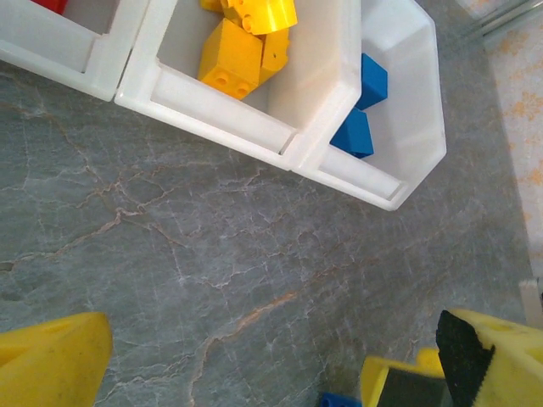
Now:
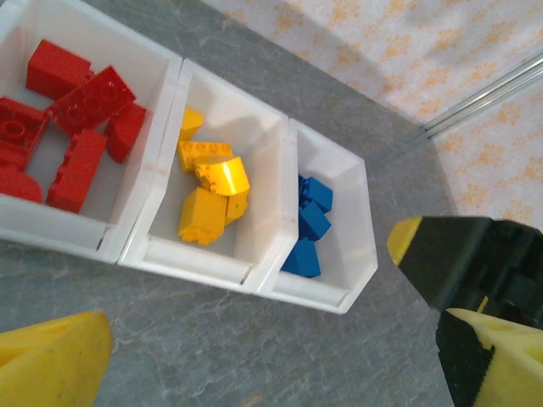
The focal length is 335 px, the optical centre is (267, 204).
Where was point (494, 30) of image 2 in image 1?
out of view
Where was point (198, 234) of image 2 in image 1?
[224, 82]
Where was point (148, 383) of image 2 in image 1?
[161, 267]
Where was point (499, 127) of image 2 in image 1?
out of view
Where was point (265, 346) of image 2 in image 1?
[301, 239]
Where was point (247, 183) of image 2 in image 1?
[294, 15]
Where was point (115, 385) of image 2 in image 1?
[118, 264]
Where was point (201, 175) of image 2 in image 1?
[229, 5]
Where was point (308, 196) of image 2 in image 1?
hidden
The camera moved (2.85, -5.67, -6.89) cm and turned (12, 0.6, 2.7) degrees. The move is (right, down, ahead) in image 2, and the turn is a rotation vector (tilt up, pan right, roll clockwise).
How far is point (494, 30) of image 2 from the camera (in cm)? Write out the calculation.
In image 1: out of view, so can't triangulate
Depth ≈ 60.7 cm
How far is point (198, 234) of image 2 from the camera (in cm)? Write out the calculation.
In image 1: (224, 82)
Lens distortion: small
Without the rotation = (224, 82) rotated by (-12, -0.6, -2.7) degrees = (219, 159)
Parallax in y = 159 - 234 = -75 px
Pixels from centre = 159 - 204 = -45 px
Depth = (focal length × move down - pixels from centre × move ahead) / parallax = (335 × (-5.67) - (-45) × (-6.89)) / (-75) = (-1899.45 - 310.05) / (-75) = -2209.5 / (-75) = 29.5 cm
